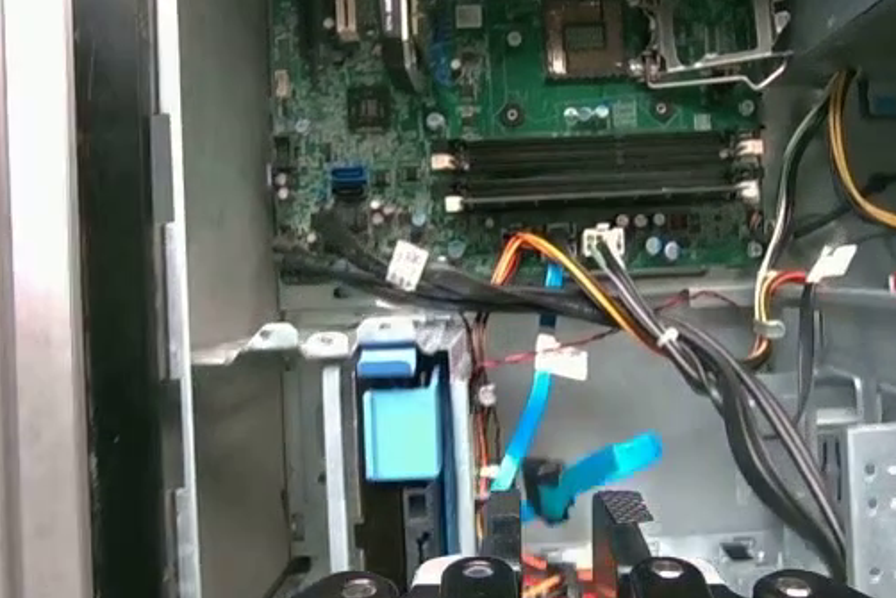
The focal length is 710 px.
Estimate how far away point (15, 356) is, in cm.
36.8
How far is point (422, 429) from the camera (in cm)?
21.2
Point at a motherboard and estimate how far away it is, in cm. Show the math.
Pixel: (529, 18)
Opposite edges: (272, 44), (773, 44)
Apparent size = 773 - 272 = 501 px
True size ≈ 24.6 cm
Depth = focal length × true size / apparent size = 710 × 24.6 / 501 = 34.9 cm
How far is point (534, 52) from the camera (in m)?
0.357
